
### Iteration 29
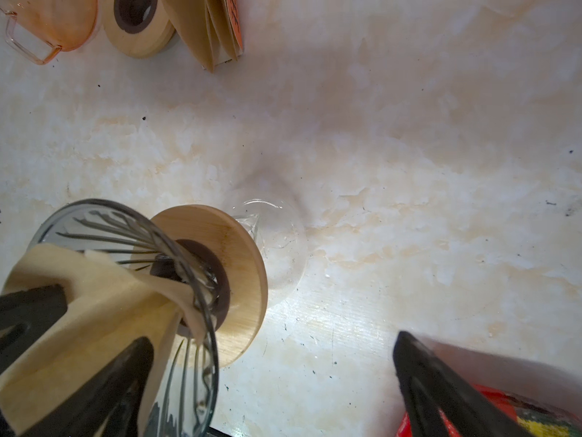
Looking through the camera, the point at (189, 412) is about 10.2 centimetres away.

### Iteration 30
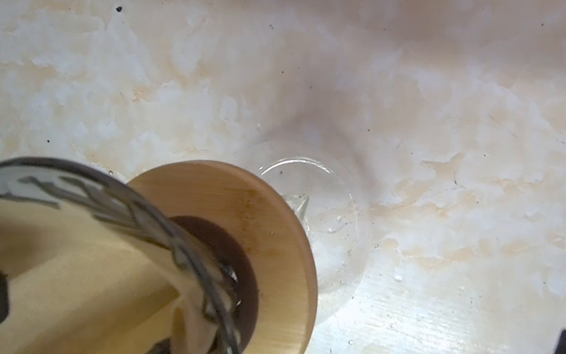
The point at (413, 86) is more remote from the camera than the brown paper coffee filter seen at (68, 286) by 9.0 centimetres.

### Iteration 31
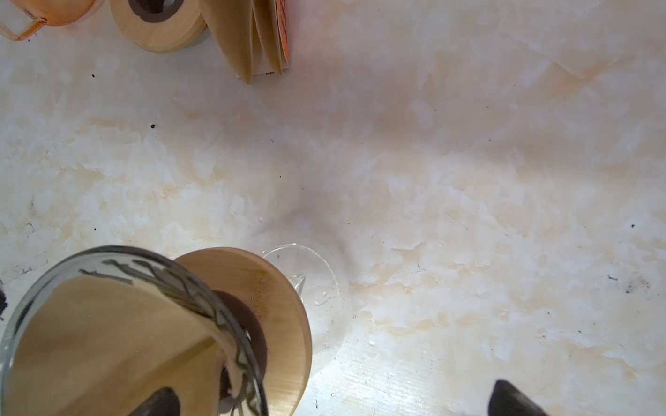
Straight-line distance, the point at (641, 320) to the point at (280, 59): 33.5 centimetres.

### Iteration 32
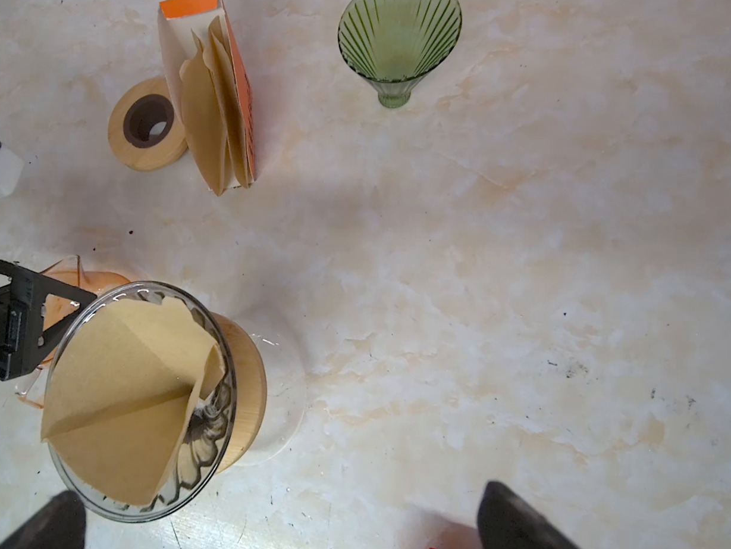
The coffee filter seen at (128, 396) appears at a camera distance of 21.4 centimetres.
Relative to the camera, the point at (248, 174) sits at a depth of 38.2 centimetres.
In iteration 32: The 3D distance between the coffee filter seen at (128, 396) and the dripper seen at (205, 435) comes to 7.1 centimetres.
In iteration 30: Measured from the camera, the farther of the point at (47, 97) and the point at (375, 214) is the point at (47, 97).
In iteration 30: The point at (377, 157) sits 25.0 centimetres from the camera.
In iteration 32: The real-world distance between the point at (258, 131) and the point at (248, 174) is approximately 5.7 centimetres.
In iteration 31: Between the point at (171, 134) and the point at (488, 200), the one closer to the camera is the point at (488, 200).
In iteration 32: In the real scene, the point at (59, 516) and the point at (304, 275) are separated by 30.7 centimetres, point to point.
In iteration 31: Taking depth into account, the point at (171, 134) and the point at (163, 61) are 6.8 centimetres apart.
